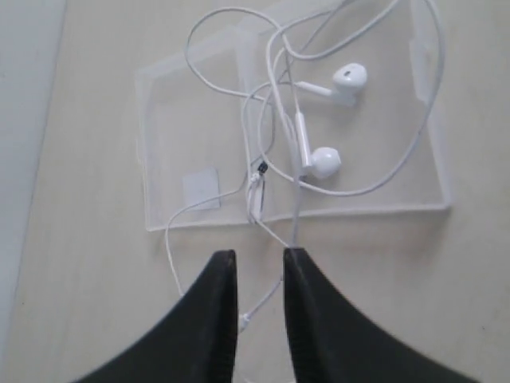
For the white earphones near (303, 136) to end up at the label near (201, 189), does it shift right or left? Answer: left
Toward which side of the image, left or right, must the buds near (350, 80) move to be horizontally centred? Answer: left
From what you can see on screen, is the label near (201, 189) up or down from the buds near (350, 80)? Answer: down
